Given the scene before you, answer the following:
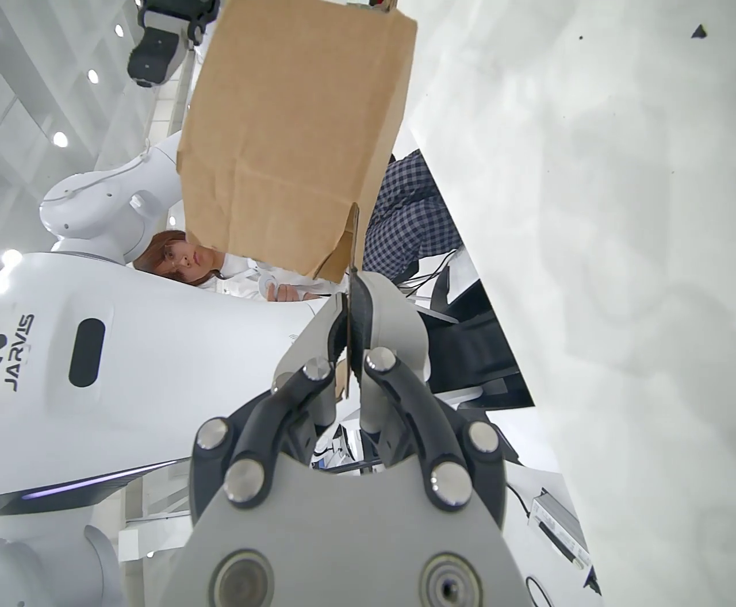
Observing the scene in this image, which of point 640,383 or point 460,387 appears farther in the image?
point 460,387

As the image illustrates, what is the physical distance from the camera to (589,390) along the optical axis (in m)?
0.218

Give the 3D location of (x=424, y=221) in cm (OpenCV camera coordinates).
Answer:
(17.9, -19.2, 72.2)

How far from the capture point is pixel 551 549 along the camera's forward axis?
922 mm

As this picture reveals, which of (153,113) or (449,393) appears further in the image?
(153,113)

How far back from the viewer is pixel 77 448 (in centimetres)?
24.5

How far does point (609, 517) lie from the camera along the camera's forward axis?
0.202 m

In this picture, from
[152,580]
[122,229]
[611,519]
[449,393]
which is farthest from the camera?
[152,580]

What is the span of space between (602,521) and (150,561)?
501.4 centimetres

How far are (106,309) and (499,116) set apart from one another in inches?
18.57

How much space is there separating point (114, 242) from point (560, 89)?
581mm

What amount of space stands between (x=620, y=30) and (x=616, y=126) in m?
0.062

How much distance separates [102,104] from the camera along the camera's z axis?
413.3 cm

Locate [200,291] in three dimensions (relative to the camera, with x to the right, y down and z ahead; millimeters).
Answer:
(-221, -3, 387)

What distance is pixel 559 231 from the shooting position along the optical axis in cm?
22.9

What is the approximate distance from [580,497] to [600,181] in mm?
276

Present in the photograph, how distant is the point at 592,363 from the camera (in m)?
0.213

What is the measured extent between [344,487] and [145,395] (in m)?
0.329

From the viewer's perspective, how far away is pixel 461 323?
76.0 centimetres

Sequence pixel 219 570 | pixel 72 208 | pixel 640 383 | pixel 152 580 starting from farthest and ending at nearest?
pixel 152 580 > pixel 72 208 > pixel 640 383 > pixel 219 570

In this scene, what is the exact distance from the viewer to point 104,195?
378 mm

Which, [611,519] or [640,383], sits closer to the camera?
[640,383]

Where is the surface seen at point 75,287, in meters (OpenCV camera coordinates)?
(-0.305, -0.008, 0.284)
